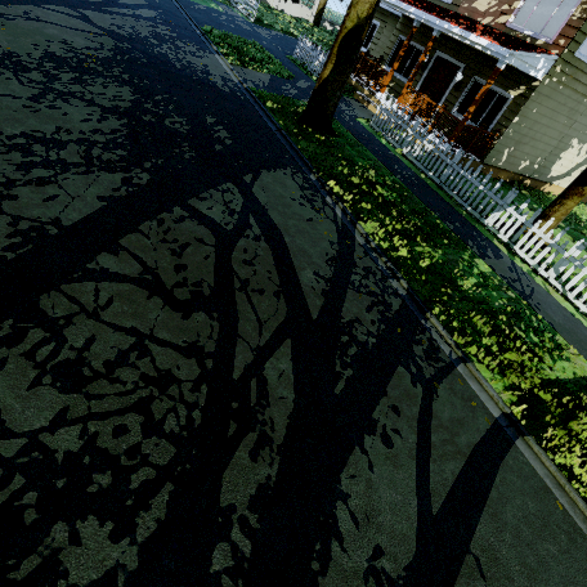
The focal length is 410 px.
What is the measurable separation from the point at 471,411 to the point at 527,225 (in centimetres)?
636

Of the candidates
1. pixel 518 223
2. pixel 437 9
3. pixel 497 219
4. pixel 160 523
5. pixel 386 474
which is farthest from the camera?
pixel 437 9

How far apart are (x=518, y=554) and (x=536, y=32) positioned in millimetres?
15320

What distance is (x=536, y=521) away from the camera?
4290 mm

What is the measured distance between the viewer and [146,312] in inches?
165

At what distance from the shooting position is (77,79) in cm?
792

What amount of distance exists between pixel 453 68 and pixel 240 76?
8481mm

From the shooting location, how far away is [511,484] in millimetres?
4541

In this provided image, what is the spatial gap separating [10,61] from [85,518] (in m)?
8.38

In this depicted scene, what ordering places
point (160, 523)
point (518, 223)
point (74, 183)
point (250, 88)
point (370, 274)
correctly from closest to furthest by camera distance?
point (160, 523) < point (74, 183) < point (370, 274) < point (518, 223) < point (250, 88)

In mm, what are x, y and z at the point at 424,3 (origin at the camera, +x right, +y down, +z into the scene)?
(4977, -11171, 16102)

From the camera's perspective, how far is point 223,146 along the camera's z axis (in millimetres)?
8309

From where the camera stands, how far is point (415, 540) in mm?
3569

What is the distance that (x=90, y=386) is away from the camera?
3.36 meters

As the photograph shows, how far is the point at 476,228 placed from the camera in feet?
34.2

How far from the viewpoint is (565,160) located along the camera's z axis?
54.2ft

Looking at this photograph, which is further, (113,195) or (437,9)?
(437,9)

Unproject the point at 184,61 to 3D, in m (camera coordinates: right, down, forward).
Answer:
(-3.22, -6.82, 11.91)

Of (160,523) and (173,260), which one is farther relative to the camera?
(173,260)

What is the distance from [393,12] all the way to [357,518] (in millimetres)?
21973

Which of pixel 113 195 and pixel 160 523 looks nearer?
pixel 160 523

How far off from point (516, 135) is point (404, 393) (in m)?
13.2

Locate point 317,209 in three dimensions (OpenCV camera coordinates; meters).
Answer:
(0.43, -1.60, 7.85)
